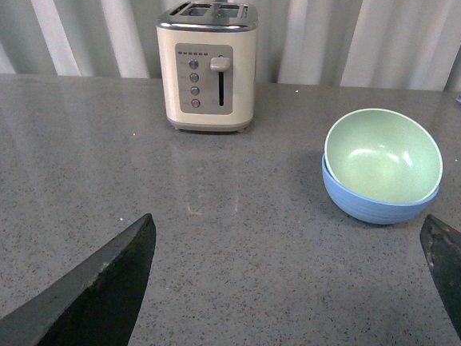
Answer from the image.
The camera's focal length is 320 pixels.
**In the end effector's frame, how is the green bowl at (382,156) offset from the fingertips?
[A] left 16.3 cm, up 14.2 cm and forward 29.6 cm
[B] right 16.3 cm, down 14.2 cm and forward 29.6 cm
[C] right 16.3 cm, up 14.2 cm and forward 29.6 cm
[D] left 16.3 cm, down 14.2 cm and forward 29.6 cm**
B

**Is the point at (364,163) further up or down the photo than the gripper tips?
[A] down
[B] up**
B

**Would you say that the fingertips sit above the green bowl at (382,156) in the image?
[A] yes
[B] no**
B

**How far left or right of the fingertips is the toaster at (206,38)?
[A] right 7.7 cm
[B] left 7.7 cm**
B

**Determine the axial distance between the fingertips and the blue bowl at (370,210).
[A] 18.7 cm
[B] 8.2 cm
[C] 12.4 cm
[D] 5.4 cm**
A

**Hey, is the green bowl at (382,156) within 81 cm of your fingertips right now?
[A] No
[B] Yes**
B

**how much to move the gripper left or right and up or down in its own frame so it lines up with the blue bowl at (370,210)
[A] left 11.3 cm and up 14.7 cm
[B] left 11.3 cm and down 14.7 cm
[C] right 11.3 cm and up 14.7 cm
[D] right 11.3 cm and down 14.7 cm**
D

